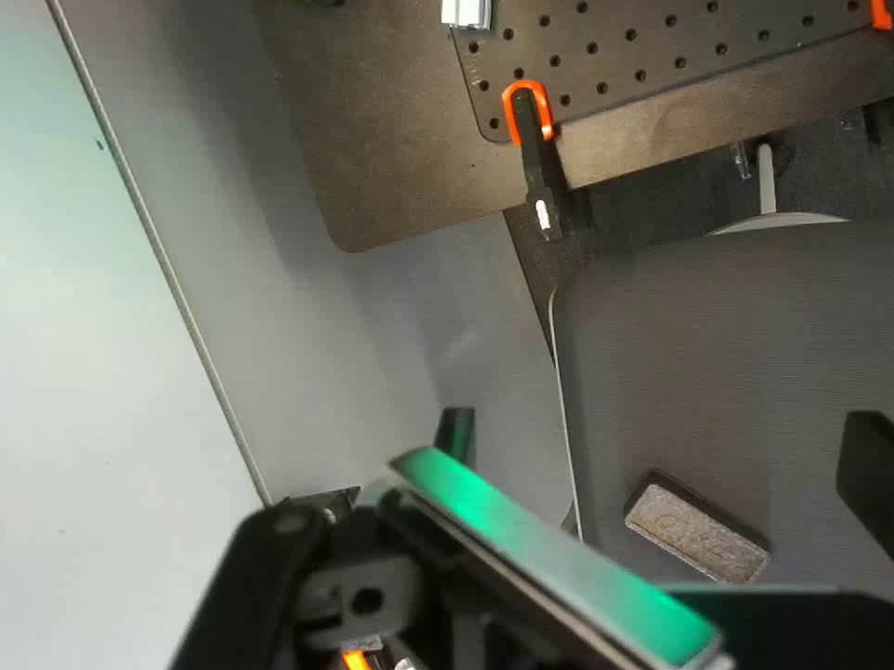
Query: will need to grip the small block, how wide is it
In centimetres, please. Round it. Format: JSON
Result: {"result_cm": 6}
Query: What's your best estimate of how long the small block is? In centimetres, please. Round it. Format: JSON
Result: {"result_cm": 13}
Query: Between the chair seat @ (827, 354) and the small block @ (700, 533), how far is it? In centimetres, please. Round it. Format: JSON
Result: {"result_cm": 19}
